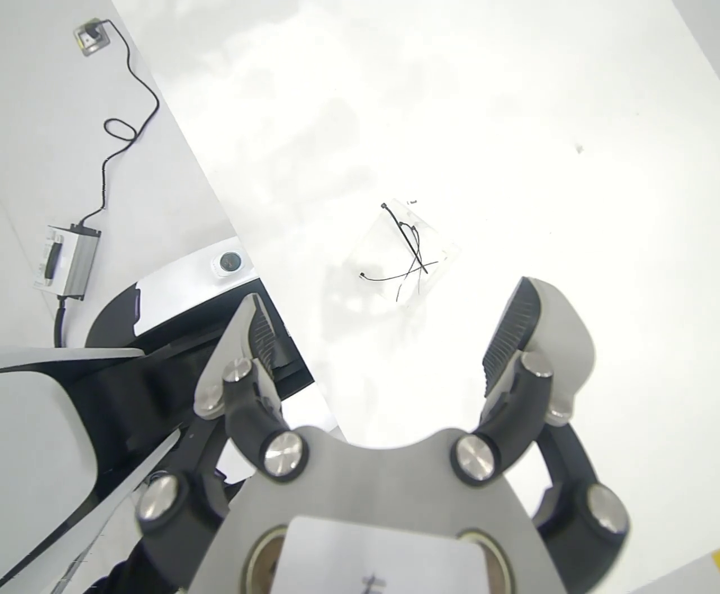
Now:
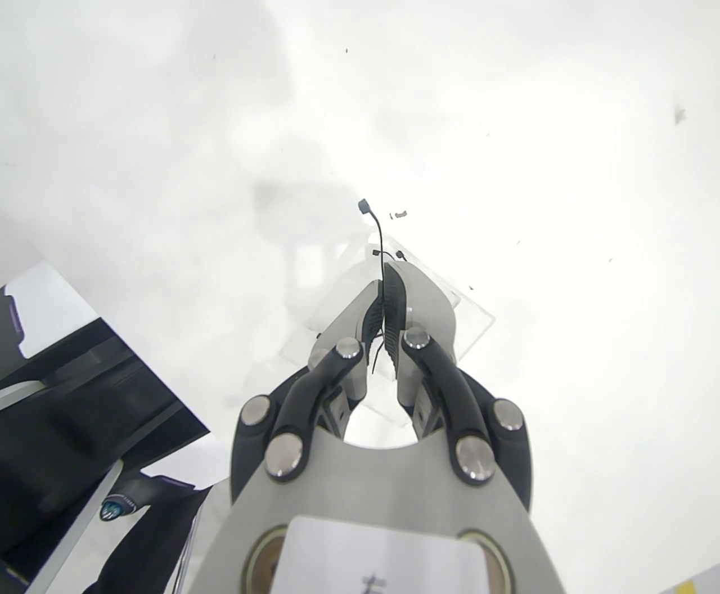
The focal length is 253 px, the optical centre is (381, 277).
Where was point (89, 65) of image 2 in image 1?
[272, 133]
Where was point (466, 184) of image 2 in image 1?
[452, 186]
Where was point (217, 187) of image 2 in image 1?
[318, 186]
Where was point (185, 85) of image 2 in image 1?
[312, 141]
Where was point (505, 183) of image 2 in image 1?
[476, 185]
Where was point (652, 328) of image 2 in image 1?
[594, 283]
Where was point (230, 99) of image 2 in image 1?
[332, 146]
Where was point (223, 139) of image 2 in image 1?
[325, 164]
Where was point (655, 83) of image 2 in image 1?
[561, 132]
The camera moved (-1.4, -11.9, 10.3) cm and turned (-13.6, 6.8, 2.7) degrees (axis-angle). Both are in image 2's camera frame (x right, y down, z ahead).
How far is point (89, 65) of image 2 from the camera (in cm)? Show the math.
Same point in image 1: (272, 133)
Lens distortion: small
With the camera's turn undone = (272, 133) rotated by (13.6, -6.8, -2.7) degrees = (197, 32)
Parallax in x = 197 - 89 = 108 px
Pixels from centre = 197 - 381 = -184 px
Depth = (focal length · move right - pixels from centre · move ahead) / parallax = (253 · (-1.4) - (-184) · 10.3) / 108 = (-354.2 - (-1895.2)) / 108 = 1541 / 108 = 14.3 cm
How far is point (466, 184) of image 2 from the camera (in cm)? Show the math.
Same point in image 1: (452, 186)
Lens distortion: small
With the camera's turn undone = (452, 186) rotated by (13.6, -6.8, -2.7) degrees = (421, 111)
Parallax in y = 111 - 184 = -73 px
Pixels from centre = 111 - 277 = -166 px
Depth = (focal length · move down - pixels from centre · move ahead) / parallax = (253 · (-11.9) - (-166) · 10.3) / (-73) = (-3010.7 - (-1709.8)) / (-73) = -1300.9 / (-73) = 17.8 cm
